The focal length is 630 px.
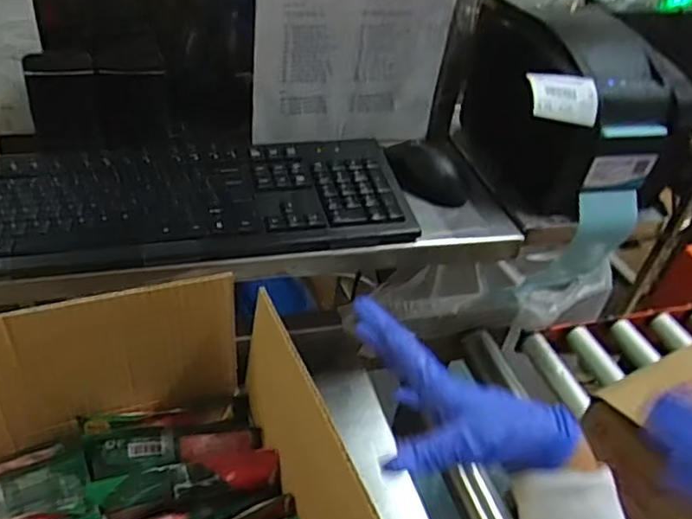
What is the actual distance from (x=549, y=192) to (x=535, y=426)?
0.330 metres

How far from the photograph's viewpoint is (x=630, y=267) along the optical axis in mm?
2109

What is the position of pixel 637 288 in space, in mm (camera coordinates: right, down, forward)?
(886, 91, 1987)

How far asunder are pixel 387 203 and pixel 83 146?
305 millimetres

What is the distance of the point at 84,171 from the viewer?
585mm

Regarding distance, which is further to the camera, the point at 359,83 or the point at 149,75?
the point at 359,83

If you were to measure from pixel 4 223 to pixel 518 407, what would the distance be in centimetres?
44.2

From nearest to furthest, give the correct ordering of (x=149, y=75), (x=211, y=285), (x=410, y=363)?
1. (x=410, y=363)
2. (x=211, y=285)
3. (x=149, y=75)

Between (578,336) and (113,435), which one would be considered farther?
(578,336)

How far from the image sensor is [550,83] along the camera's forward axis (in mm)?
618

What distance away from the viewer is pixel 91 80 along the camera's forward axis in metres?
0.585

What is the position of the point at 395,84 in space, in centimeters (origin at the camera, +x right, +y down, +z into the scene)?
(5.6, -20.1, 73.3)

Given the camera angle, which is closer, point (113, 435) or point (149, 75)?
point (113, 435)

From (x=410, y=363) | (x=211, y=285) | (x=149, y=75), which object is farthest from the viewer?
(x=149, y=75)

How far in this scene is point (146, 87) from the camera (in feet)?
1.982

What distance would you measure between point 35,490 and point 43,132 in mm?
334

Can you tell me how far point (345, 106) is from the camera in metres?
0.729

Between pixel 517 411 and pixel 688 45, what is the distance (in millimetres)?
1077

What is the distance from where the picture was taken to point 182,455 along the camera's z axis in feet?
1.728

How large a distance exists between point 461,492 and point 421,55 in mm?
480

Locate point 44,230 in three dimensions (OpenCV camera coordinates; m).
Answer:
(-0.263, -0.025, 0.530)

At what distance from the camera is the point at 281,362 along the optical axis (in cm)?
46.2

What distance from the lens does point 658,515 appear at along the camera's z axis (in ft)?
1.861
